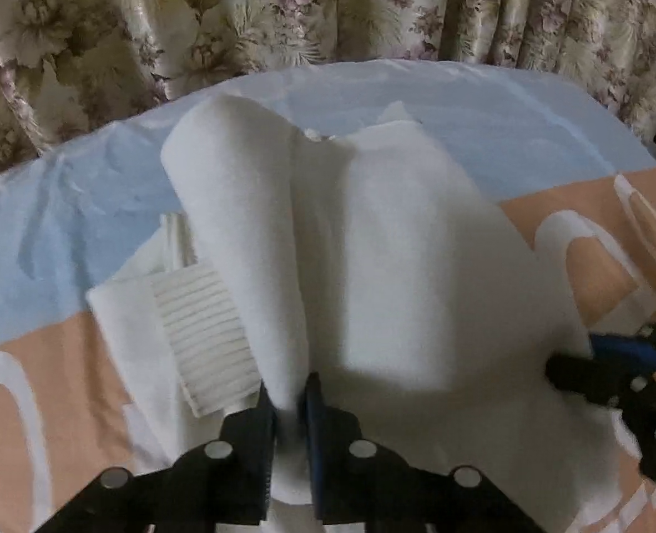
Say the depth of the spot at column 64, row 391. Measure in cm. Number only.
14.4

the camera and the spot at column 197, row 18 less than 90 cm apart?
Yes

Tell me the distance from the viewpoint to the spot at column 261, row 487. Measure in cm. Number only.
6.4

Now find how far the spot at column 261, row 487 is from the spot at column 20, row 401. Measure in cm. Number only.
19.3

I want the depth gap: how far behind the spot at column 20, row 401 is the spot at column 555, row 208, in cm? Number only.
10.5

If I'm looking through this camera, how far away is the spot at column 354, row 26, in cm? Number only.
51.3

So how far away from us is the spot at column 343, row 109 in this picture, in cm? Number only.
29.1

